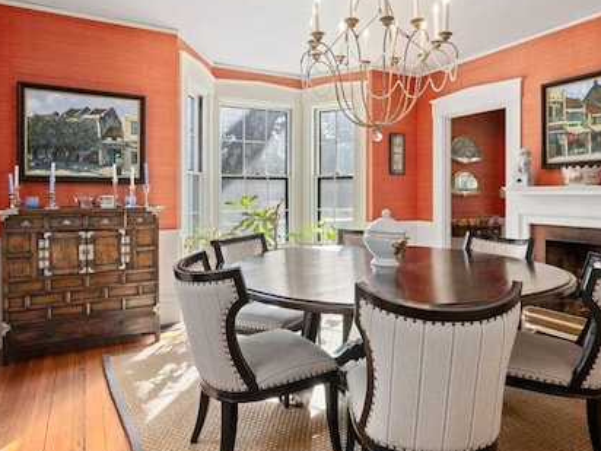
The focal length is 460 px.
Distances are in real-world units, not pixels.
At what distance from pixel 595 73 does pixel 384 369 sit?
329cm

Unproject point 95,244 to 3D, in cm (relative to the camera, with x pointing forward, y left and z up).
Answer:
(353, 151, -13)

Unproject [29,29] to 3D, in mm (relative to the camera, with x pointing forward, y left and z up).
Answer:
(3630, 2084, 1523)

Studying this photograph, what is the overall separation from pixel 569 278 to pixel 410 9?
2.33m

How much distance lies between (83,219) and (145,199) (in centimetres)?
60

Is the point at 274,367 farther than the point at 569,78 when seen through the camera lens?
No

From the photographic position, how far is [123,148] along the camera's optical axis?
3.96 metres

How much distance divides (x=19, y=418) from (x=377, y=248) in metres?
2.12

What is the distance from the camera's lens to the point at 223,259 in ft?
9.96

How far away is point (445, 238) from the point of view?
16.4 feet

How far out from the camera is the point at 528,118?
13.1 ft

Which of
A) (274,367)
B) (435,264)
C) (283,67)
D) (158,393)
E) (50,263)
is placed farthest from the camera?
(283,67)

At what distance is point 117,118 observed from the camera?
393 cm

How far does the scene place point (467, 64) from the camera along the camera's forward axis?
4600mm

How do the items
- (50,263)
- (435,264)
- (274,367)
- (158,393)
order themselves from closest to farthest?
1. (274,367)
2. (435,264)
3. (158,393)
4. (50,263)

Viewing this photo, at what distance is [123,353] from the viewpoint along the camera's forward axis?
3561mm

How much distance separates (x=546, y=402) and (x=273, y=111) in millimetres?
4026

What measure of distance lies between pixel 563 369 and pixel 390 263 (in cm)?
91

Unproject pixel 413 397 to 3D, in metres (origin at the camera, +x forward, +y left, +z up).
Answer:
(1.39, -0.35, -0.52)

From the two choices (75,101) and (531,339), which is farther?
(75,101)

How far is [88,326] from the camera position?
141 inches

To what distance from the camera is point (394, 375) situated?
1.40 m

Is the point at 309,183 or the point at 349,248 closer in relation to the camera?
the point at 349,248
